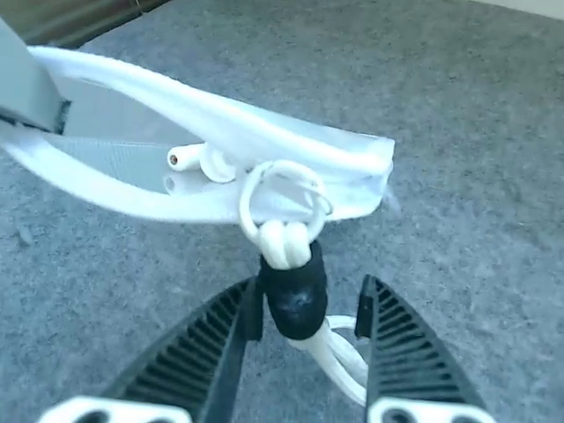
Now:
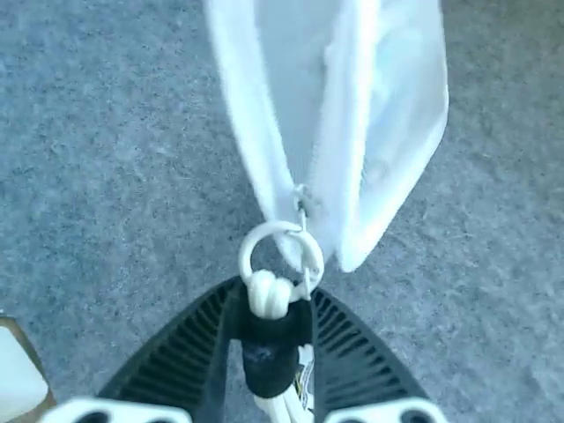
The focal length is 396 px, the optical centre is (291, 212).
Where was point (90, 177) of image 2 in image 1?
[107, 333]
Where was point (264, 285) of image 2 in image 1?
moved
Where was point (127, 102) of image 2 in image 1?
[140, 247]
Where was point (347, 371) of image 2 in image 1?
on the gripper
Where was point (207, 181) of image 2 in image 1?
hidden
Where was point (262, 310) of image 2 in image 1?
moved
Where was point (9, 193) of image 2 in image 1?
[30, 365]
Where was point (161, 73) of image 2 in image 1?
hidden
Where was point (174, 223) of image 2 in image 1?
hidden
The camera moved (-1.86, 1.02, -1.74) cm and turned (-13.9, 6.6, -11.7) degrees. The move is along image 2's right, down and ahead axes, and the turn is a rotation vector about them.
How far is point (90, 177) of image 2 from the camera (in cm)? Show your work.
Same point in image 1: (107, 333)
Lens distortion: small
With the camera's turn undone = (107, 333) rotated by (13.9, -6.6, 11.7) degrees = (44, 193)
Shift in x = 44 - 90 = -46 px
Pixels from centre = 44 - 291 = -247 px
Depth = (focal length · move right - pixels from centre · move ahead) / shift = (396 · (-1.86) - (-247) · (-1.74)) / (-46) = (-736.56 - 429.78) / (-46) = -1166.34 / (-46) = 25.4 cm
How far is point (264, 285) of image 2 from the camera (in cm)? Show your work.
Same point in image 1: it moved, so can't triangulate
Estimated depth ≈ 11.2 cm
